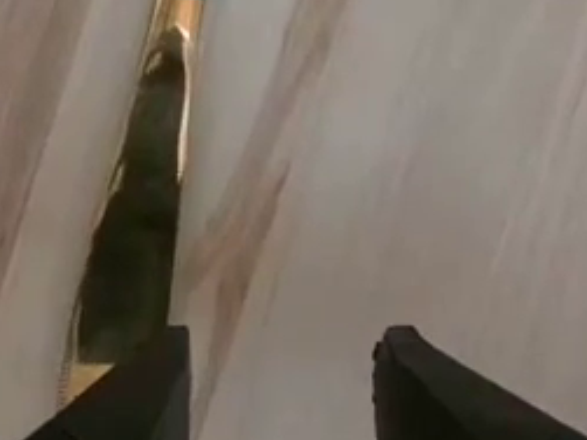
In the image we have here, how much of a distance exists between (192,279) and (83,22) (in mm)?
55

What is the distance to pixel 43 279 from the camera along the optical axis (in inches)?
5.78

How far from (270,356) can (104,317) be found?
1.38 inches

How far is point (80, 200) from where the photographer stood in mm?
147

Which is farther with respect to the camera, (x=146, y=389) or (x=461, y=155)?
(x=461, y=155)

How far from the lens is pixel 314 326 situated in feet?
0.518

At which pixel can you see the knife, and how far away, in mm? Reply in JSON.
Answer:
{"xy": [141, 200], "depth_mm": 147}

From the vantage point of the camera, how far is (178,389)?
84 mm

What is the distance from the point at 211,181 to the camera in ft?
0.496

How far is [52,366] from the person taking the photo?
14.9 centimetres

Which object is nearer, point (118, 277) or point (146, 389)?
point (146, 389)

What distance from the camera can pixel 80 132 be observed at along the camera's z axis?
0.146 meters

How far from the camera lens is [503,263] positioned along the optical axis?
0.164 metres

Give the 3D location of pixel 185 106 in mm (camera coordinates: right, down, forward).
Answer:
(-22, -22, 148)

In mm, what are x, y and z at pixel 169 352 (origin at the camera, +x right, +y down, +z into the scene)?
(-15, 16, 92)

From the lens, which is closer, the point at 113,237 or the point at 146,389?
the point at 146,389

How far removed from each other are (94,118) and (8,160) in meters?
0.019

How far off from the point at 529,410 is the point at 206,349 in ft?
0.276
